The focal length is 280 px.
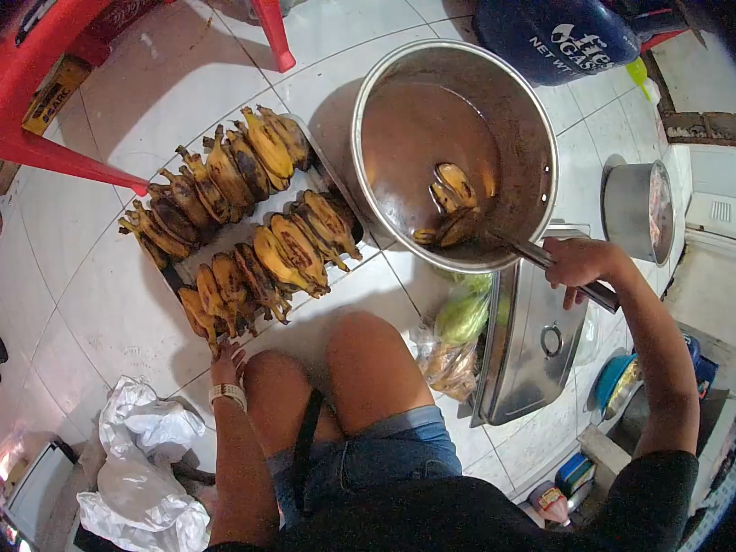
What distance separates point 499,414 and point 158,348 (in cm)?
81.9

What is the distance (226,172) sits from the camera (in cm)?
35.7

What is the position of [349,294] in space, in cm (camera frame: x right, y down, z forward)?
(-3.7, 3.6, 55.4)

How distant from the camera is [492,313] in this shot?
1.779ft

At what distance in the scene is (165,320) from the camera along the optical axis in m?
0.496

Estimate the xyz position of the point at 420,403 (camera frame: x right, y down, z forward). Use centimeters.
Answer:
(8.4, 20.1, 41.0)

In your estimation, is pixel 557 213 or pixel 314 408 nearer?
pixel 314 408

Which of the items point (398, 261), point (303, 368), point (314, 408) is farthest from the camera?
point (398, 261)

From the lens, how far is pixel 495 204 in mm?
492

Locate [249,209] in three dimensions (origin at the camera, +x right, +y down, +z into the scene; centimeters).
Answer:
(-19.5, -11.1, 42.8)

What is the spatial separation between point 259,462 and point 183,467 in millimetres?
646

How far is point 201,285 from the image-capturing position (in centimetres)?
39.6

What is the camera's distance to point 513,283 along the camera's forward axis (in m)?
0.501

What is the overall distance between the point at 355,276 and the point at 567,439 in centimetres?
125.7

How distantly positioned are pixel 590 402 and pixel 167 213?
1528 millimetres

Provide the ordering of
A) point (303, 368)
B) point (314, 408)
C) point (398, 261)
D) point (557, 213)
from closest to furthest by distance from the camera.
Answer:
1. point (314, 408)
2. point (303, 368)
3. point (398, 261)
4. point (557, 213)

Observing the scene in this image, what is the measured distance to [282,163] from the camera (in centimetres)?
37.5

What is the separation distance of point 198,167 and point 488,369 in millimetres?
683

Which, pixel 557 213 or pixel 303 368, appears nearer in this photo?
pixel 303 368

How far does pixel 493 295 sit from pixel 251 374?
49.3 cm

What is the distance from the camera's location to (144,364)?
0.489m

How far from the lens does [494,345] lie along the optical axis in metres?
0.557
